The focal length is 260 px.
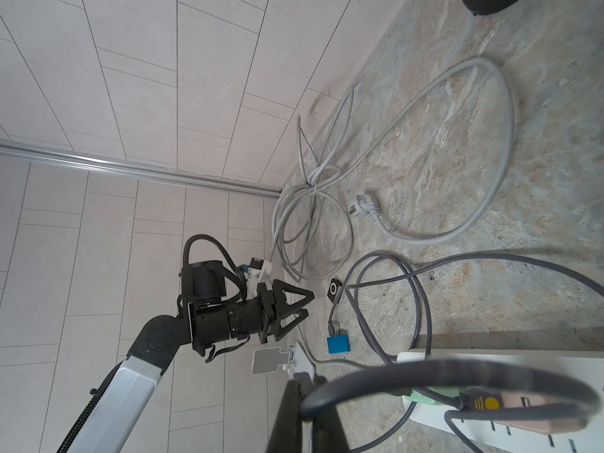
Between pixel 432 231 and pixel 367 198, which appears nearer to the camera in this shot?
pixel 432 231

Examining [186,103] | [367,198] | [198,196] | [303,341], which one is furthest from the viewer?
[198,196]

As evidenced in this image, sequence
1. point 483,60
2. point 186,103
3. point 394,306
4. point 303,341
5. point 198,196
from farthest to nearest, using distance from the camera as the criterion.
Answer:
point 198,196
point 303,341
point 186,103
point 394,306
point 483,60

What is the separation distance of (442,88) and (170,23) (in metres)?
0.434

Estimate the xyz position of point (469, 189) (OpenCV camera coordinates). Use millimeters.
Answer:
(190, -38, 296)

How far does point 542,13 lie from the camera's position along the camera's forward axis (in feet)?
0.827

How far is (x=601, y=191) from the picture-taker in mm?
201

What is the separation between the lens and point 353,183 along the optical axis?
50.8cm

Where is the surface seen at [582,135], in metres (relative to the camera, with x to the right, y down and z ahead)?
(0.229, -0.069, 0.215)

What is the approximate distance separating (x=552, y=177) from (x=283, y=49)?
1.475 feet

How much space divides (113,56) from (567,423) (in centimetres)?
73.8

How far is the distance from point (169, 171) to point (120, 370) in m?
0.575

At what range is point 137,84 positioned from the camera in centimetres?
54.0

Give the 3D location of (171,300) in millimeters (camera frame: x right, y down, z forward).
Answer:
(-367, 194, 717)

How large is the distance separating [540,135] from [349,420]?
0.474 metres

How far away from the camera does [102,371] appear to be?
2.022 feet

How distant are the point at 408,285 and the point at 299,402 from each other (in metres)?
0.323

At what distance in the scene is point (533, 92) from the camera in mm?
251

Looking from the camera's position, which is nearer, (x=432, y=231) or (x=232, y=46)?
(x=432, y=231)

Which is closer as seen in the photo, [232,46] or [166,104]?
[232,46]

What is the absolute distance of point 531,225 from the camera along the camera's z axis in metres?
0.238

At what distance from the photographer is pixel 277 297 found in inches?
18.05

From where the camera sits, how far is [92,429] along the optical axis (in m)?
0.320
